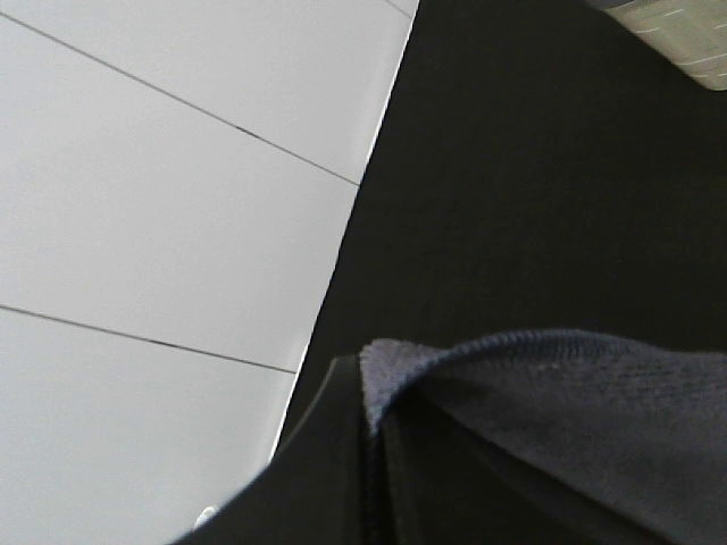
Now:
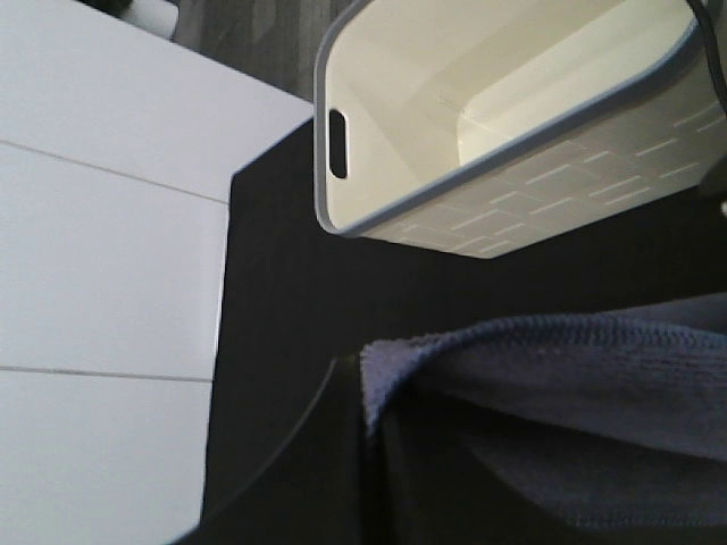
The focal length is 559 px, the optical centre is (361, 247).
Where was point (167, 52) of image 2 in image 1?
out of view
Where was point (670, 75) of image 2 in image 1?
out of view
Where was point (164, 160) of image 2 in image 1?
out of view
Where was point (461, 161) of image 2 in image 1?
out of view
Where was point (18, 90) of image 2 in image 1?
out of view
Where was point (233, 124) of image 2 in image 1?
out of view
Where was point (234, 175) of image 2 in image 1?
out of view
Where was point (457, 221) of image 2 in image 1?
[723, 18]
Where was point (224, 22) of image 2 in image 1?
out of view
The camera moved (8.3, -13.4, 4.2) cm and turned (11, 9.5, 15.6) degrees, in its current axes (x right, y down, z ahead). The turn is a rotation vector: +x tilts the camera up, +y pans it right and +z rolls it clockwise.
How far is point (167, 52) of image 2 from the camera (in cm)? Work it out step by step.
Same point in image 1: out of view, so can't triangulate
Depth by eye ≈ 123.1 cm
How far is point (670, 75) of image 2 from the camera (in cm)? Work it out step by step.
Same point in image 1: out of view, so can't triangulate
Depth by eye ≈ 32.7 cm
